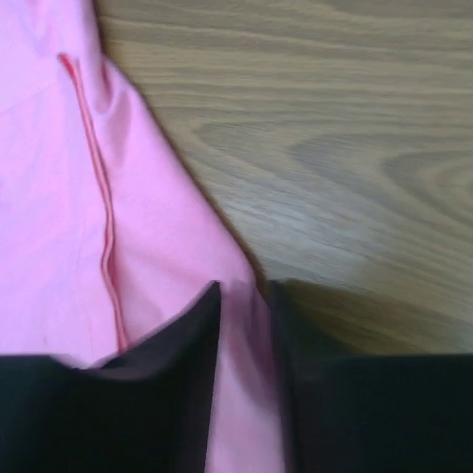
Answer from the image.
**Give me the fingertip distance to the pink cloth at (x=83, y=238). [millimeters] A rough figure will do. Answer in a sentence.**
The pink cloth is 87 millimeters away.

